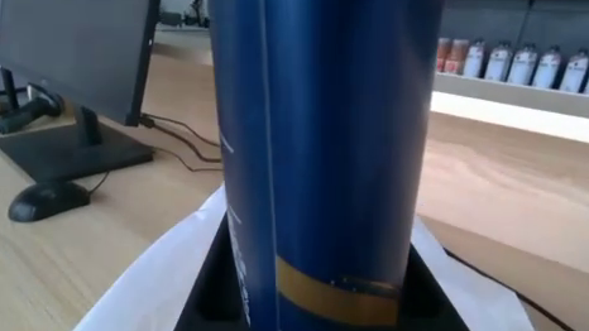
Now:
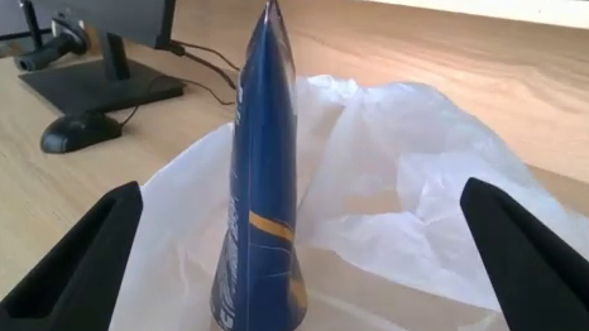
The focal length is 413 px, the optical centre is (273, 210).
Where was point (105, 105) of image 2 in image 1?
[76, 171]
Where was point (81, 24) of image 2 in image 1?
[57, 93]
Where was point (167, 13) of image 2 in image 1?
[138, 93]
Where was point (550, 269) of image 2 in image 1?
on the gripper
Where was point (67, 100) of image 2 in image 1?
[38, 167]
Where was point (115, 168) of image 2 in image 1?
[83, 237]
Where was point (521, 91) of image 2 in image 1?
[460, 168]
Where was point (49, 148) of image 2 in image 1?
[17, 217]
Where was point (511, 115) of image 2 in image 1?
[453, 188]
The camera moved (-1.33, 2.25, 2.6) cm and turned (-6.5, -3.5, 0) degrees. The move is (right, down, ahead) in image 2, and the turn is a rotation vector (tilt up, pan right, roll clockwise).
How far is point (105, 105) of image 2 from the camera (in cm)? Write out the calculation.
Same point in image 1: (76, 171)
Lens distortion: small
Without the rotation = (76, 171) rotated by (6.5, 3.5, 0) degrees = (103, 125)
Disparity in y = 125 - 105 = 20 px
Pixels from centre = 125 - 210 = -85 px
Depth = (focal length * move down - pixels from centre * move ahead) / disparity = (413 * 2.25 - (-85) * 2.6) / 20 = (929.25 - (-221)) / 20 = 1150.25 / 20 = 57.5 cm
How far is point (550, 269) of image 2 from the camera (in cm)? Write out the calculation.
Same point in image 1: it moves with the camera, so can't triangulate
Estimated depth: about 8.4 cm
